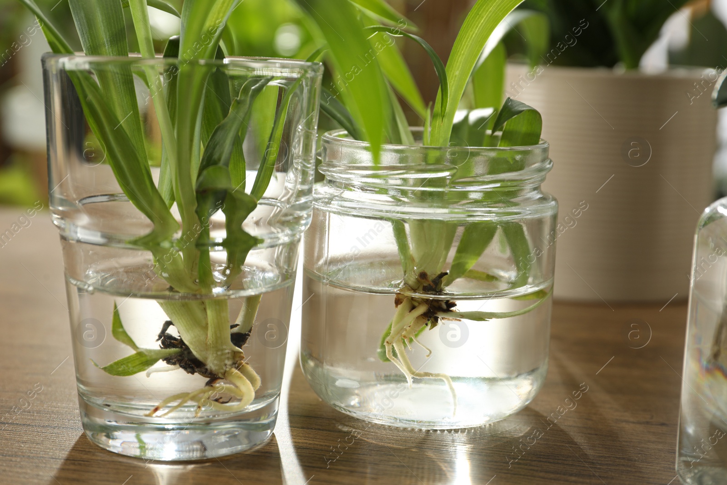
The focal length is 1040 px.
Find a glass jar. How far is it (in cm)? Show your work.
Pixel: (186, 277)
Edge pixels: (177, 457), (180, 62)
Span in pixels = √((180 − 177)² + (457 − 62)²) = 395 px
True span ≈ 12.0 cm
Depth = focal length × true span / span in pixels = 1040 × 12.0 / 395 = 31.6 cm
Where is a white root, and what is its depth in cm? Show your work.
Pixel: (409, 333)
Edge pixels: (397, 311), (452, 414)
Span in pixels = √((452 − 397)² + (414 − 311)²) = 117 px
True span ≈ 3.9 cm
Depth = focal length × true span / span in pixels = 1040 × 3.9 / 117 = 34.7 cm
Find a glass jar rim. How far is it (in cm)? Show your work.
Pixel: (161, 61)
Edge pixels: (43, 59), (323, 67)
Span in pixels = √((323 − 43)² + (67 − 59)²) = 280 px
True span ≈ 8.2 cm
Depth = focal length × true span / span in pixels = 1040 × 8.2 / 280 = 30.5 cm
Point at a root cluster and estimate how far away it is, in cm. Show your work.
Pixel: (414, 324)
Edge pixels: (410, 385), (423, 272)
Span in pixels = √((423 − 410)² + (385 − 272)²) = 114 px
True span ≈ 3.8 cm
Depth = focal length × true span / span in pixels = 1040 × 3.8 / 114 = 34.7 cm
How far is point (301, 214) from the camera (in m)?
0.335
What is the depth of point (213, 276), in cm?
31.9
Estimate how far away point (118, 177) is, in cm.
31.1
